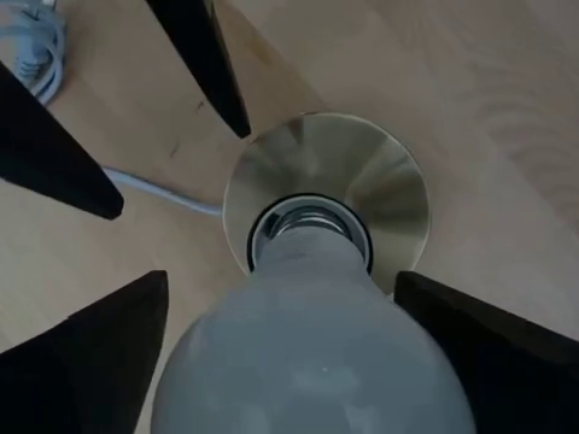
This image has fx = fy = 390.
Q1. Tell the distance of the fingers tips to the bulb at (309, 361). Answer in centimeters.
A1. approximately 5.2cm

